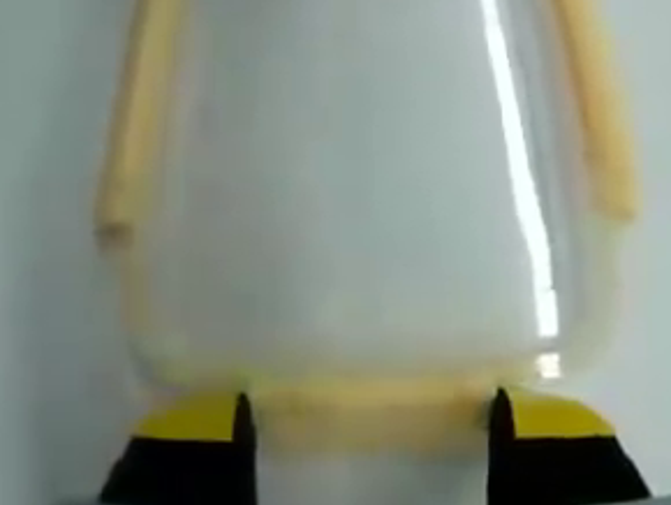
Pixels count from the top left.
Tell me the distance from the viewpoint to point (x=116, y=103). [centimetres] Don't use digits.
Answer:
fifteen centimetres
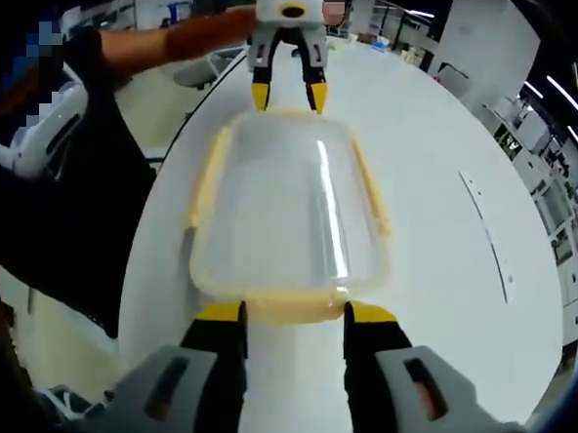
Tell me the distance from the viewpoint to point (x=149, y=107). [centimetres] Don't use digits.
Answer:
one hundred seventy-five centimetres
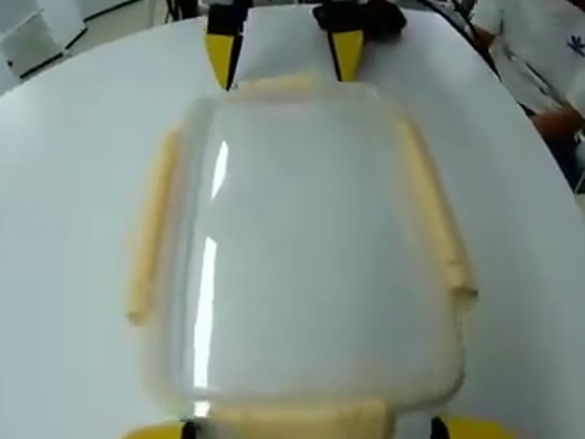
Tell me the distance from the viewpoint to point (x=140, y=100). [centimetres] Don't use digits.
Answer:
twenty-five centimetres
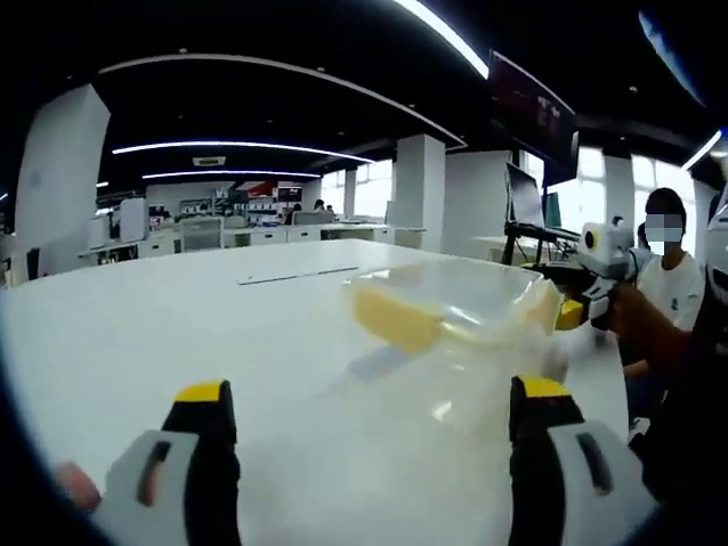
Tell me the distance from the viewpoint to point (x=480, y=227). [centimetres] Don't use digits.
Answer:
four hundred forty-four centimetres
